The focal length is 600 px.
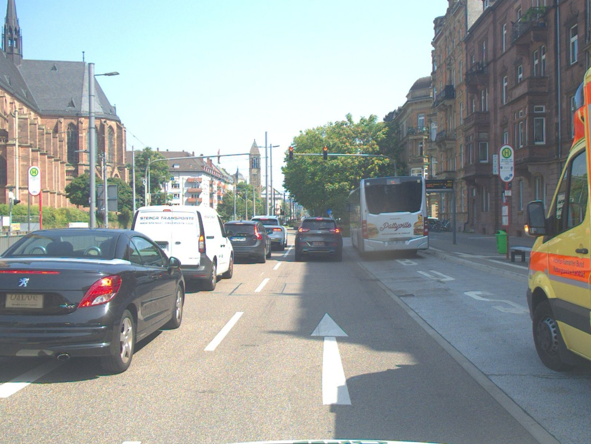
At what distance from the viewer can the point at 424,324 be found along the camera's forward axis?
8.96 meters

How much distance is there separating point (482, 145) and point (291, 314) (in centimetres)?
4014

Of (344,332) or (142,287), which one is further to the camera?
(344,332)

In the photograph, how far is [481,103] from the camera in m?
46.3

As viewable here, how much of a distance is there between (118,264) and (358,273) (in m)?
12.5

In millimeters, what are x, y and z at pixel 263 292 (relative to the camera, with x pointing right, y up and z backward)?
(-692, -1452, -12943)

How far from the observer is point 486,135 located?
144 feet

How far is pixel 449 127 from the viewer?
5803cm

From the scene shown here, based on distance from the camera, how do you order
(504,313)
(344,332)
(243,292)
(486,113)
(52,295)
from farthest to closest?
(486,113), (243,292), (504,313), (344,332), (52,295)

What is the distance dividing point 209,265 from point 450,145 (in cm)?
4577

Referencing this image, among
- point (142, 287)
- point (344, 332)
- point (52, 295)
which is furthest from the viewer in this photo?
point (344, 332)

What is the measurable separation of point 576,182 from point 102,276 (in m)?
4.52

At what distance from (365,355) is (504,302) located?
179 inches

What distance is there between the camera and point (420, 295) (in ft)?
40.3

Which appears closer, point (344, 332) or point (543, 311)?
point (543, 311)

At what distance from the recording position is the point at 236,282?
14888 millimetres

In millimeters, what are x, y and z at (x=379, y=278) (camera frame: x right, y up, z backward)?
(2259, -1445, -16023)

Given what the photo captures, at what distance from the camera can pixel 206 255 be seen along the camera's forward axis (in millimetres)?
12679

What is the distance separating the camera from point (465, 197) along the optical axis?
5140 cm

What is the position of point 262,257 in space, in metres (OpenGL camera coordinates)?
(-1.20, -1.21, -21.44)

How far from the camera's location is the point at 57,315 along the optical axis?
18.3ft

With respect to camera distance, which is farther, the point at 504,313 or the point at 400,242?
the point at 400,242

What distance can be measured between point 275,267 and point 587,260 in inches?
594
